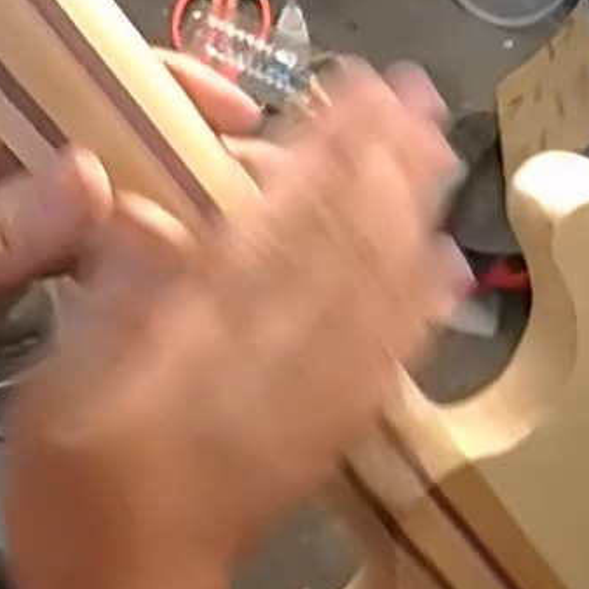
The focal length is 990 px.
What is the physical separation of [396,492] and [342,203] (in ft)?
0.392

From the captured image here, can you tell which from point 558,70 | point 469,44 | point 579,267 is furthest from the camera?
point 469,44

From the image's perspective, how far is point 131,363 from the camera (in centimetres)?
28.0

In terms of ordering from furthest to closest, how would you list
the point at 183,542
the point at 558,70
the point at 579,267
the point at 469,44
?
the point at 469,44 > the point at 558,70 > the point at 579,267 > the point at 183,542

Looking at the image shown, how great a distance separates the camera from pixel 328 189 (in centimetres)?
29.4

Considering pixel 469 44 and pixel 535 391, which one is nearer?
pixel 535 391

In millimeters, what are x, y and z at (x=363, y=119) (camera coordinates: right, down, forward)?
(21, -52, 296)

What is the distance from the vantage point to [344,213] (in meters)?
0.299

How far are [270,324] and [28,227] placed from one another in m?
0.073

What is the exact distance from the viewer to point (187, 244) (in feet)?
0.934

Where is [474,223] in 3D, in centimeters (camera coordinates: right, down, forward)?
(14.6, -5.7, 79.1)

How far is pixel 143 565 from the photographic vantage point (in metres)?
0.293

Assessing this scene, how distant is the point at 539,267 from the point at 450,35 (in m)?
0.605

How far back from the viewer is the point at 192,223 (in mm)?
285

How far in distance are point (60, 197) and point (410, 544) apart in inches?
7.52

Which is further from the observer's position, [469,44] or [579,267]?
[469,44]

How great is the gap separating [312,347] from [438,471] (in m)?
0.093

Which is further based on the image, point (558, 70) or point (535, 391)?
point (558, 70)

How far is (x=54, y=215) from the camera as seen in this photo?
0.908 ft

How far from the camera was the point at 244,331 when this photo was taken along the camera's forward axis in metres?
0.290

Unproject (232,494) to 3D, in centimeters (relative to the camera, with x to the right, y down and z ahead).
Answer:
(-1.8, 6.0, 29.9)

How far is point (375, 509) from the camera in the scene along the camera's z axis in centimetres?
36.4

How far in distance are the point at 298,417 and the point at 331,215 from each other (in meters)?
0.064
